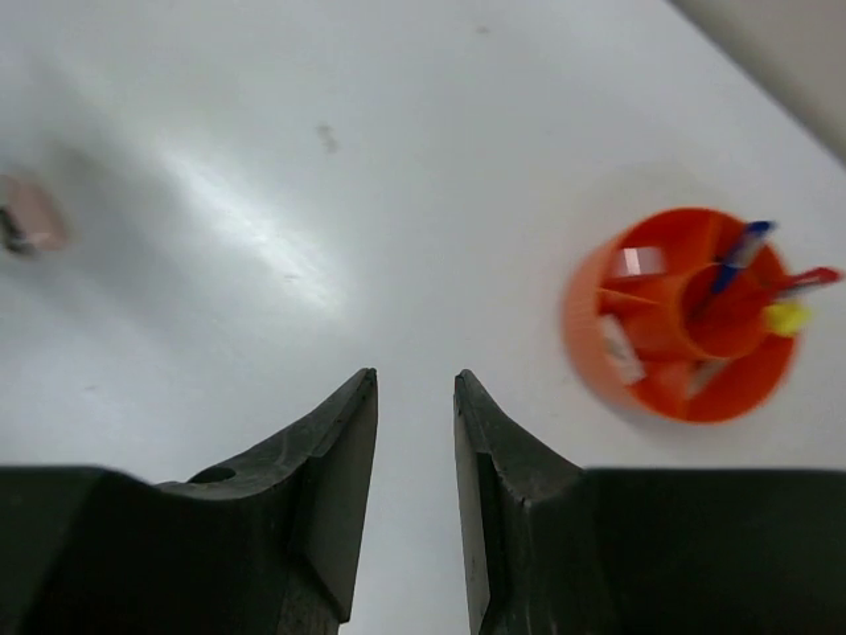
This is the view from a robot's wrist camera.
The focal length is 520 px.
fingertips to the yellow cap at pixel [785, 318], forward component along the tool axis only? Use a full sentence.
Measured along the approach axis, the fingertips are short of the yellow cap at pixel [785, 318] by 5.6 inches.
What's the left-right separation from the fingertips to the squat round bright-orange plastic tub at pixel [588, 331]? Use a full sentence.
For the fingers to line up with the squat round bright-orange plastic tub at pixel [588, 331], the hand should shift 4.3 inches to the right.
Distance of the thin blue-tipped pen at pixel [740, 249] from the gripper fingertips? Use a full sentence.
Measured at the fingertips, my distance to the thin blue-tipped pen at pixel [740, 249] is 9.9 inches.
Relative to where the hand is now, is the yellow cap at pixel [785, 318] left or right? Use a full sentence.
The yellow cap at pixel [785, 318] is positioned to the gripper's right.
